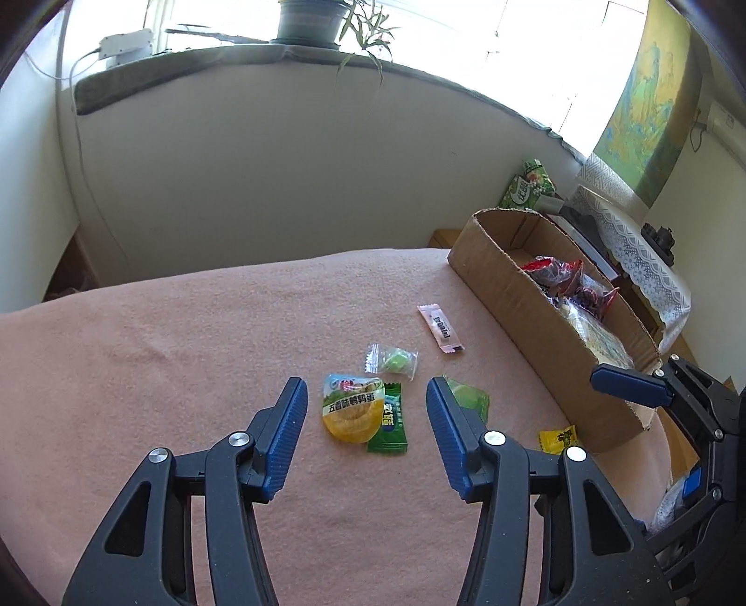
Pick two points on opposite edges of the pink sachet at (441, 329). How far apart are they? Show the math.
Real size ≈ 4.6 cm
Endpoints: (427, 304), (454, 352)
Size in the image = √((454 - 427)² + (352 - 304)²) = 55 px
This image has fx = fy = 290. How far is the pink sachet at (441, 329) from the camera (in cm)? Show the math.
Depth = focal length · real size / size in the image = 290 · 4.6 / 55 = 24.3 cm
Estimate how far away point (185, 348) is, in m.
0.17
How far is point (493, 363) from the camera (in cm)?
22.1
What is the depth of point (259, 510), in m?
0.12
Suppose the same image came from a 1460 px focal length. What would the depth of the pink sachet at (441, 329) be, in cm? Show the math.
Depth = focal length · real size / size in the image = 1460 · 4.6 / 55 = 122.1 cm
